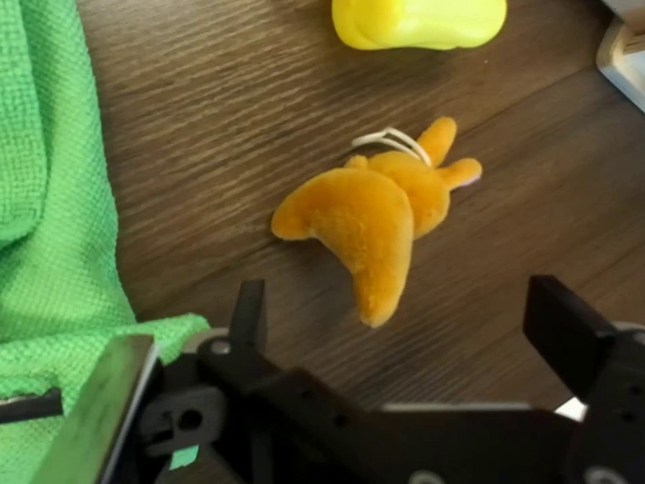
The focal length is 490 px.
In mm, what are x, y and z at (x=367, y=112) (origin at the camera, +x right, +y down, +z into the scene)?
(19, -53, 203)

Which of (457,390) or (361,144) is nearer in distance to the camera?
(361,144)

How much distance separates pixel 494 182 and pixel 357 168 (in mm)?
85

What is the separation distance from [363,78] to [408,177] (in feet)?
0.167

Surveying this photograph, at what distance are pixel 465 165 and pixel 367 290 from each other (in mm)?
73

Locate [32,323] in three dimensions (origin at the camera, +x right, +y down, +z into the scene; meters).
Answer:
(-0.091, 0.026, 0.154)

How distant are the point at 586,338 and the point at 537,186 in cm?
12.3

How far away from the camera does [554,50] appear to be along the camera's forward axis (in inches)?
9.08

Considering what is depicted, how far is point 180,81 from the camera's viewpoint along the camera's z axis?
0.576 feet

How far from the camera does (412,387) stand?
0.771 feet

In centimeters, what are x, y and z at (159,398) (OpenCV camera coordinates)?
(-3.5, 3.3, 10.4)

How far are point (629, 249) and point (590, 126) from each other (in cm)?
7.4

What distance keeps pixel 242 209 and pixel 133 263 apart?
1.77 inches

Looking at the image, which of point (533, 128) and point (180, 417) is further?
point (533, 128)

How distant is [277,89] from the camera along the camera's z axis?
18.8 cm

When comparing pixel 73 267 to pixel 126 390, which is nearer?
pixel 126 390

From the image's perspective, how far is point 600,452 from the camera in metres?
0.077

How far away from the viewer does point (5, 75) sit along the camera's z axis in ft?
0.455

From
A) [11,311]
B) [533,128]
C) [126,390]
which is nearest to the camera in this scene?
[126,390]

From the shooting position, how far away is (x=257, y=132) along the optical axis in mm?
188

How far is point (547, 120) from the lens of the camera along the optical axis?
0.774 ft

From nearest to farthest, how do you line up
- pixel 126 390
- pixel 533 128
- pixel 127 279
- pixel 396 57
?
pixel 126 390
pixel 127 279
pixel 396 57
pixel 533 128

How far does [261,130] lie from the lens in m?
0.189
